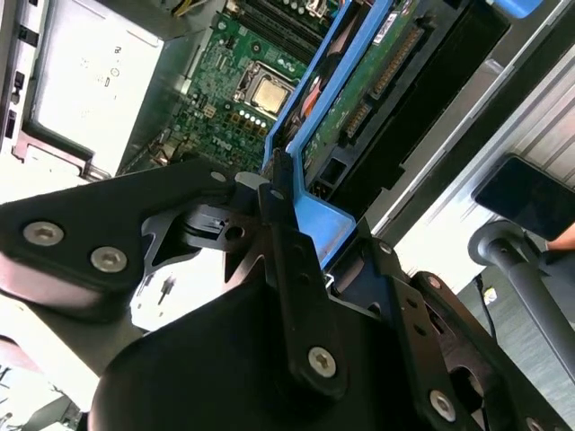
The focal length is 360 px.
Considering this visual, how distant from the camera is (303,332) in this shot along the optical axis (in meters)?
0.067

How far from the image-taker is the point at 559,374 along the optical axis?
2040 millimetres

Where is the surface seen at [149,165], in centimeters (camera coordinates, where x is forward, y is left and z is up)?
(40.7, 15.7, 5.5)

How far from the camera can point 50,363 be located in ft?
0.210

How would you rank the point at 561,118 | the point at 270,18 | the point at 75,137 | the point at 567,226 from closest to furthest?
1. the point at 75,137
2. the point at 270,18
3. the point at 561,118
4. the point at 567,226

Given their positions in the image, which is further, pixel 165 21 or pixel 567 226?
pixel 567 226

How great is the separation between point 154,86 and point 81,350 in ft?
0.953

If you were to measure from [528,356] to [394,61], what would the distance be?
2.415m

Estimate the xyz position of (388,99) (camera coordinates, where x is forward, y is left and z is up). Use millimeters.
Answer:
(123, -36, 40)

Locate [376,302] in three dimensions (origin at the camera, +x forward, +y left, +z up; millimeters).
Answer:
(101, -26, -25)

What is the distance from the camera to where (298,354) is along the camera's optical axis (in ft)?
0.205

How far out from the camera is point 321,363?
0.064 metres

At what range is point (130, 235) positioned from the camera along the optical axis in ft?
0.243

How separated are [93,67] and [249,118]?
7.46 inches

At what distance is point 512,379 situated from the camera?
89 millimetres

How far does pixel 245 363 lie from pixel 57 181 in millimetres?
322

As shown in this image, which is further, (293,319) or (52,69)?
(52,69)

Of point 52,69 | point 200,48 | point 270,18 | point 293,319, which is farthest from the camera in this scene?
point 200,48

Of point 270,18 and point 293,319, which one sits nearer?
point 293,319

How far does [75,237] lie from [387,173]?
0.107 metres

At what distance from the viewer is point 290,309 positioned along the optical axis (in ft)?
0.232

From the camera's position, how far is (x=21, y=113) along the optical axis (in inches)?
11.26

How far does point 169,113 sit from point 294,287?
407mm
